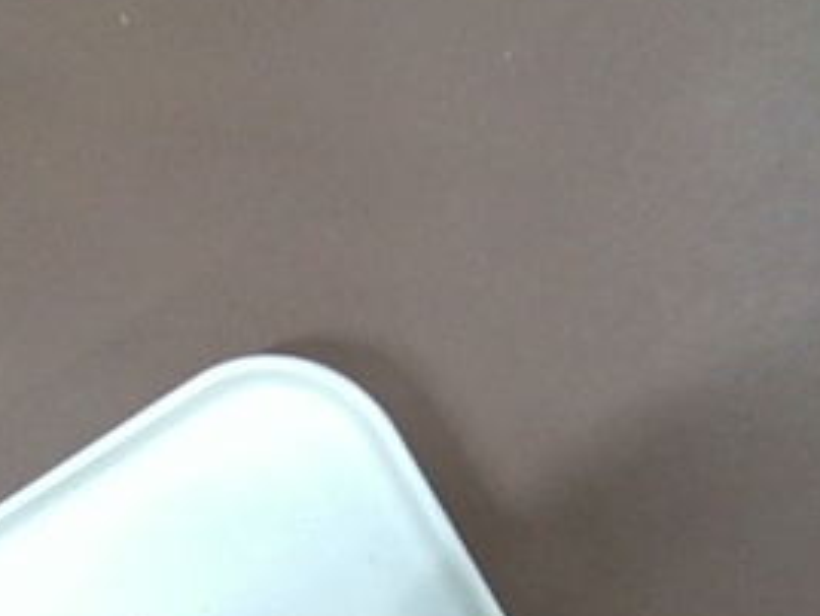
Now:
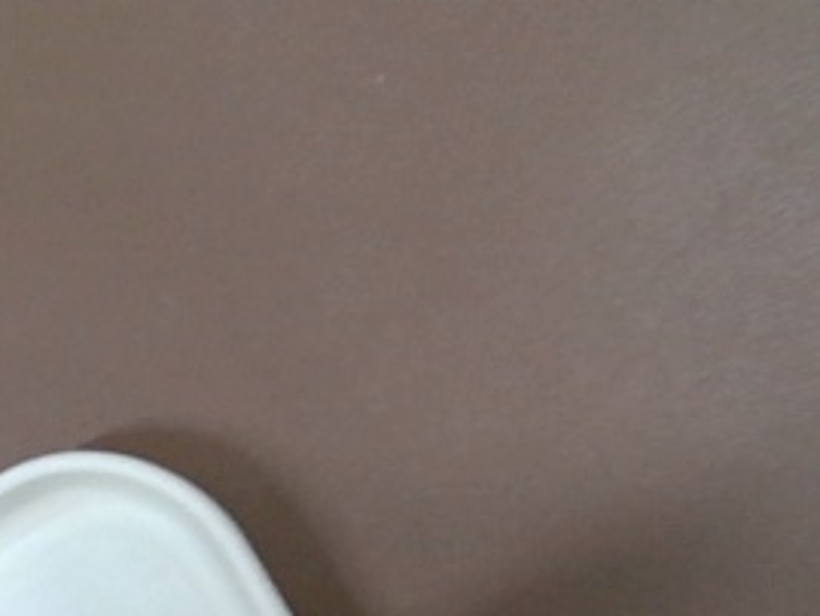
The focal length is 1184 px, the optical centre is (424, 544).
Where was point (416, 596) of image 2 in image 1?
[528, 474]
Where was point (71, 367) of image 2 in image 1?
[253, 288]
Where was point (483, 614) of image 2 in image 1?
[582, 489]
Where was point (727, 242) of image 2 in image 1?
[787, 189]
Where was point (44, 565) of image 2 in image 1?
[230, 447]
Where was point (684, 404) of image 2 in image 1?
[749, 320]
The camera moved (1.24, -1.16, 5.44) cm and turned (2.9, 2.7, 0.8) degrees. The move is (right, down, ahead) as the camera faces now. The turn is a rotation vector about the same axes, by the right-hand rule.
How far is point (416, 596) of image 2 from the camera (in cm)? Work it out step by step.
In image 1: (528, 474)
Lens distortion: small
Without the rotation = (528, 474) rotated by (-2.9, -2.7, -0.8) degrees = (471, 533)
Disparity in y = 533 − 596 = -63 px
Pixels from centre = 533 − 544 = -11 px
Depth = (focal length × move down − pixels from centre × move ahead) ÷ disparity = (1184 × (-1.16) − (-11) × 5.44) ÷ (-63) = (-1373.44 − (-59.84)) ÷ (-63) = -1313.6 ÷ (-63) = 20.9 cm
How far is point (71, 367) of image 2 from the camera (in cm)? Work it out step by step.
In image 1: (253, 288)
Lens distortion: small
Without the rotation = (253, 288) rotated by (-2.9, -2.7, -0.8) degrees = (194, 351)
Disparity in x = 194 − 71 = 123 px
Pixels from centre = 194 − 424 = -230 px
Depth = (focal length × move right − pixels from centre × move ahead) ÷ disparity = (1184 × 1.24 − (-230) × 5.44) ÷ 123 = (1468.16 − (-1251.2)) ÷ 123 = 2719.36 ÷ 123 = 22.1 cm
